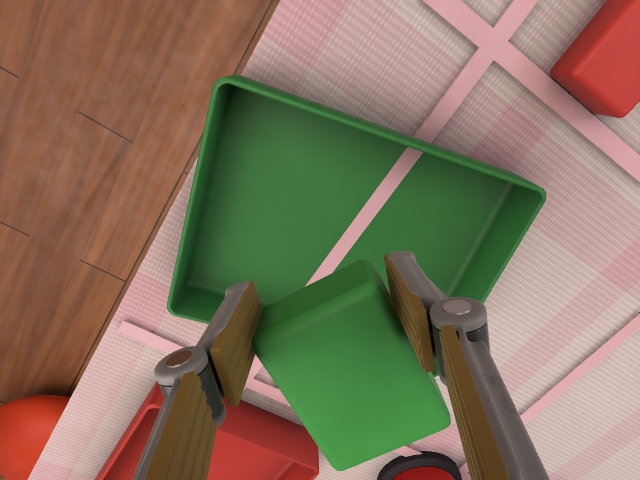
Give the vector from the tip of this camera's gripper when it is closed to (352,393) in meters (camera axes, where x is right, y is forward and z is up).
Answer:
(0.012, -0.006, -0.035)

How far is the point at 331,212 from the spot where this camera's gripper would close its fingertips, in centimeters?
18.5

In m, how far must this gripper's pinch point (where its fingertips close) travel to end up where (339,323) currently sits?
0.017

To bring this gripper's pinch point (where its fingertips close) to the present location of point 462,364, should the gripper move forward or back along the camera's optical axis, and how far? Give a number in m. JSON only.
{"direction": "back", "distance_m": 0.073}

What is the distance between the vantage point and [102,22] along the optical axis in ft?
2.675

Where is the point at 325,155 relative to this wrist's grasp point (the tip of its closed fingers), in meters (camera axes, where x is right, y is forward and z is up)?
(0.003, 0.155, 0.100)

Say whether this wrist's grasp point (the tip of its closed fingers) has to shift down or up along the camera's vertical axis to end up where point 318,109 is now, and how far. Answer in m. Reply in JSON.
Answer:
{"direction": "up", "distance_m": 0.119}

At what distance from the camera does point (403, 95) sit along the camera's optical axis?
0.311 meters

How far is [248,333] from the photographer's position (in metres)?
0.164

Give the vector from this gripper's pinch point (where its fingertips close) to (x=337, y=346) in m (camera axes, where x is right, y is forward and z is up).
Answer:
(0.006, -0.012, -0.014)

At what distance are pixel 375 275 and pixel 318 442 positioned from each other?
0.262 ft

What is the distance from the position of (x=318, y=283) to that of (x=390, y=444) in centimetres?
7.8

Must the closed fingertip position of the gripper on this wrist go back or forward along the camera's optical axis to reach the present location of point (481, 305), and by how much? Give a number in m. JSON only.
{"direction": "back", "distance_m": 0.050}

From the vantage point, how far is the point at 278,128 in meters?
0.314

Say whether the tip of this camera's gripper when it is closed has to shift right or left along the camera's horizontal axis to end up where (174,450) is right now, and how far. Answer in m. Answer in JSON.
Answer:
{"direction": "left", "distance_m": 0.036}

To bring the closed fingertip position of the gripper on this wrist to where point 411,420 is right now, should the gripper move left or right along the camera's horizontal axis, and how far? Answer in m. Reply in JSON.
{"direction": "right", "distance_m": 0.038}

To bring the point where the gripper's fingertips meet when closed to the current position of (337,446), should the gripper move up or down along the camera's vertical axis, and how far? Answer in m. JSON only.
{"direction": "down", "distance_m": 0.062}

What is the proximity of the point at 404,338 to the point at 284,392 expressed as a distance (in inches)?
2.20

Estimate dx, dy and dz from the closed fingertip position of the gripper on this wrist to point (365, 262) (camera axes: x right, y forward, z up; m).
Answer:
(0.019, 0.003, 0.020)

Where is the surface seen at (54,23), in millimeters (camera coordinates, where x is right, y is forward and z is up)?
(-556, 813, 454)
